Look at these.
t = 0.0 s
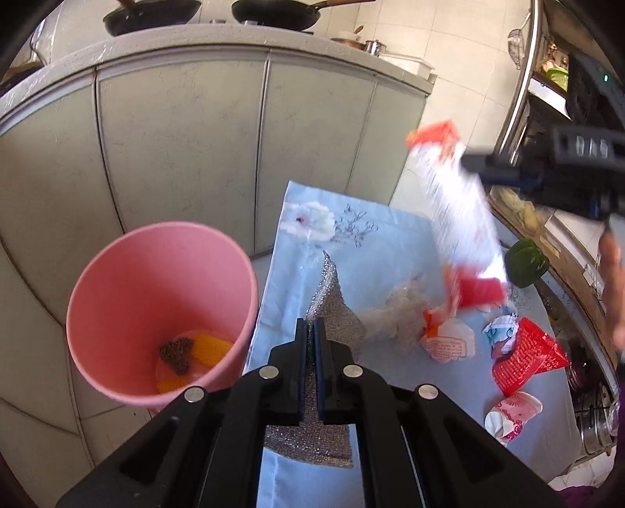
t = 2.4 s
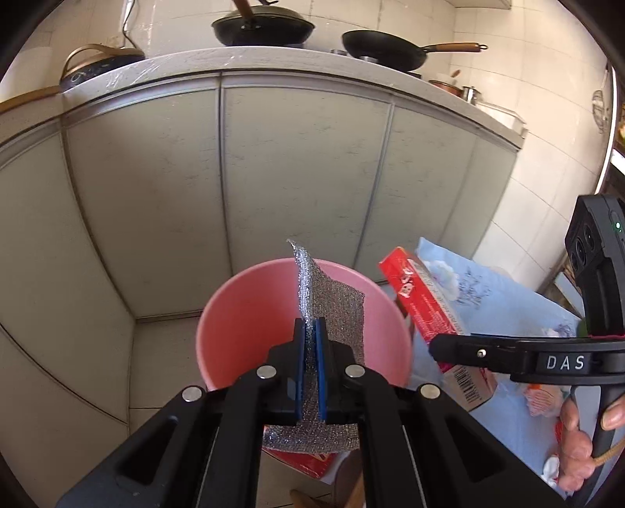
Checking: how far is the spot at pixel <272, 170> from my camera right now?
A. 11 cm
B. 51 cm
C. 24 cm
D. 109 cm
B
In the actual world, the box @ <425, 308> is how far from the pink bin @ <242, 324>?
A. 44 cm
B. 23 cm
B
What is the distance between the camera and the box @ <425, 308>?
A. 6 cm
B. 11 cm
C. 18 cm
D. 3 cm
C
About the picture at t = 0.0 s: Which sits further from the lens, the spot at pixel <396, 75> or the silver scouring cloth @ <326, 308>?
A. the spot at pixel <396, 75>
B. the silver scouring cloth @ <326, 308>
A
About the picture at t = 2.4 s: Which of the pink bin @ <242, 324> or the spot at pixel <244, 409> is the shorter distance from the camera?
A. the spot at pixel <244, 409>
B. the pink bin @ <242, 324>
A
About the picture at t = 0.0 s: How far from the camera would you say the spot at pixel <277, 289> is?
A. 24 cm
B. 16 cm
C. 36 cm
A
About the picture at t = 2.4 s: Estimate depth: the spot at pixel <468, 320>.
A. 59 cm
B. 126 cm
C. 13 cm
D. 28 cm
D
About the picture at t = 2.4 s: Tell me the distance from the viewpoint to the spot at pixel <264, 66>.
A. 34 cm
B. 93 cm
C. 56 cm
A
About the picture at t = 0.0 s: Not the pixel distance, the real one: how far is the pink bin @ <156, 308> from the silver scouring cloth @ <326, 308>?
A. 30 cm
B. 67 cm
A
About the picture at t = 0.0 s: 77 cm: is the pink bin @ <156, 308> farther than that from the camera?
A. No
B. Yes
A
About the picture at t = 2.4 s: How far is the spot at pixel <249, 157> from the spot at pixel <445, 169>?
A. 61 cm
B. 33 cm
A
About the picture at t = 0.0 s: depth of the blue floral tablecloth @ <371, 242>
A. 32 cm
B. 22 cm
A
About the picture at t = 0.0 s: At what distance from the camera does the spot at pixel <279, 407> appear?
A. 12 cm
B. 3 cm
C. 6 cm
C
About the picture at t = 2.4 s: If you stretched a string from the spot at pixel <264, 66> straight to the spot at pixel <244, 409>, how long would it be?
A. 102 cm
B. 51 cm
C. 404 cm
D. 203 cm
B
